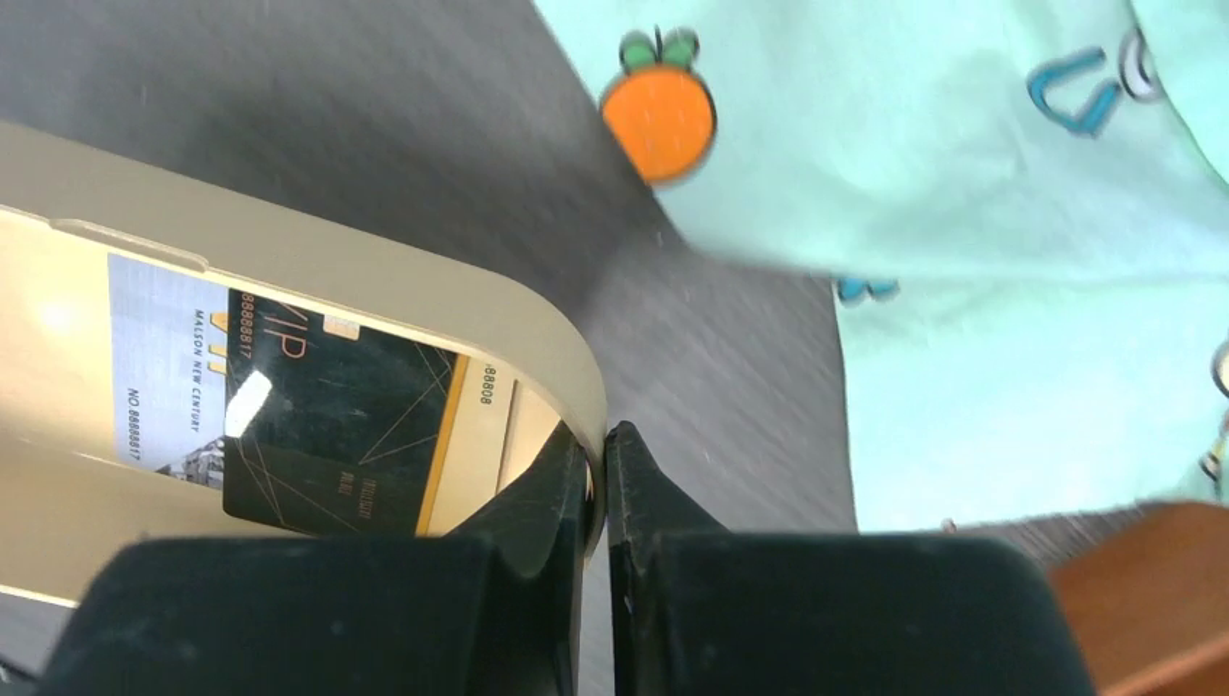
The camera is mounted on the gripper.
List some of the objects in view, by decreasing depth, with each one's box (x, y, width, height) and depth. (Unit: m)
- mint green cloth: [836, 280, 393, 252], 0.217 m
- mint green cloth: [536, 0, 693, 281], 0.172 m
- black card: [223, 290, 234, 244], 0.168 m

